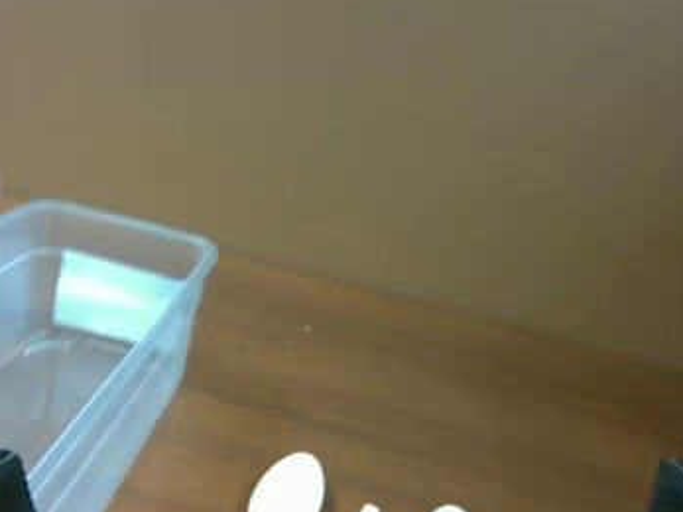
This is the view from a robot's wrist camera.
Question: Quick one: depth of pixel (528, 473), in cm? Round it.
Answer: 43

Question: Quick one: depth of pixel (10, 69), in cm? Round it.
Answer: 61

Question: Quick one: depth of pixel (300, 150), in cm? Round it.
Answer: 61

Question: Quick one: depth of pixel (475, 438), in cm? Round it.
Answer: 46

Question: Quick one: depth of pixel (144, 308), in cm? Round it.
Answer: 44

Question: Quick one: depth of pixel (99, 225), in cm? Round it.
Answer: 42

